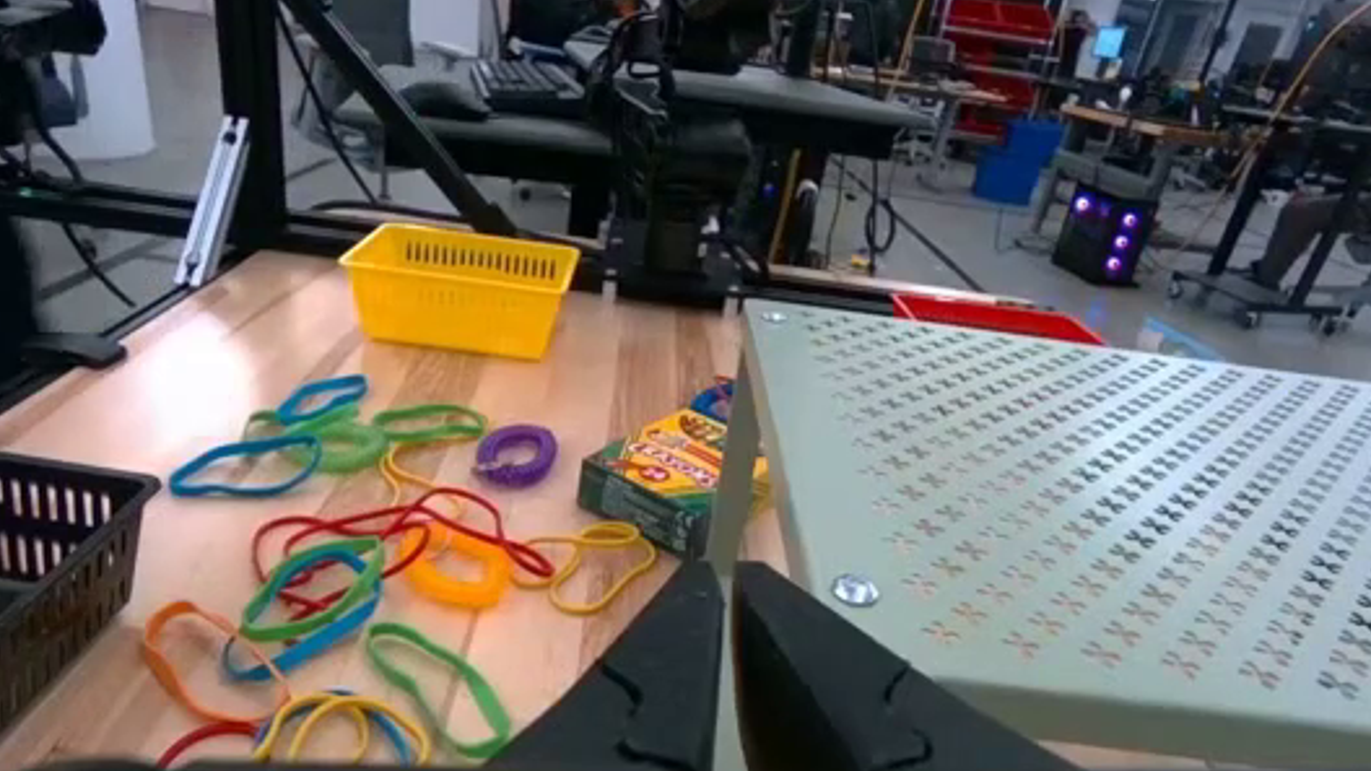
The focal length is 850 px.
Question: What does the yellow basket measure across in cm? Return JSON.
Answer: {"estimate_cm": 14.2}

